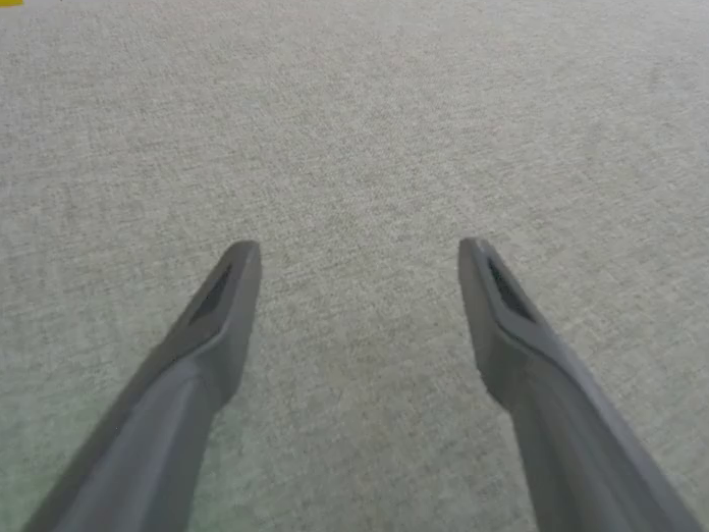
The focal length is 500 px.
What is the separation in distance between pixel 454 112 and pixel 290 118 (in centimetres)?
5.9

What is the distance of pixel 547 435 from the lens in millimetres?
70

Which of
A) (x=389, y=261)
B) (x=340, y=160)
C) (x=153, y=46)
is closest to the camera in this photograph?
(x=389, y=261)

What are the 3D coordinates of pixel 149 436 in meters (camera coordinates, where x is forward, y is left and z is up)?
(0.068, 0.028, -0.023)

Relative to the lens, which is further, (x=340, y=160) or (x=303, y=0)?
(x=303, y=0)

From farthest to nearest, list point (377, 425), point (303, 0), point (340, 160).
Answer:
point (303, 0) → point (340, 160) → point (377, 425)

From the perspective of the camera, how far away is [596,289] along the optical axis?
0.427 ft

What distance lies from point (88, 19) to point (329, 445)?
197mm

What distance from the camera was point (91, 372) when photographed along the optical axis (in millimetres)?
99

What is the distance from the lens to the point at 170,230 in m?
0.123

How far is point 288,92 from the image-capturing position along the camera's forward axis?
0.169 m

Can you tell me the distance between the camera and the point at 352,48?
19.7cm

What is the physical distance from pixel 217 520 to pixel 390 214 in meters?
0.083

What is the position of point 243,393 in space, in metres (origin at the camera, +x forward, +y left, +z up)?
(0.101, 0.022, -0.025)

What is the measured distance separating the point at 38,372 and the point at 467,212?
4.35 inches

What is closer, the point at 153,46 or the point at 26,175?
the point at 26,175

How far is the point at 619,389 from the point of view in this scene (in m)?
0.114

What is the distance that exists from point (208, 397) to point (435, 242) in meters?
0.073

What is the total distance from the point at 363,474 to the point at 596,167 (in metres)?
0.126

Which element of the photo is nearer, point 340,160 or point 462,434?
point 462,434

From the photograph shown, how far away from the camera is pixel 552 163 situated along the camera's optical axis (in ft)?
0.528

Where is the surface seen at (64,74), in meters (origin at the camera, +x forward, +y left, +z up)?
(0.162, 0.101, 0.066)

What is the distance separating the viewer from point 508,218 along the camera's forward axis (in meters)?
0.142
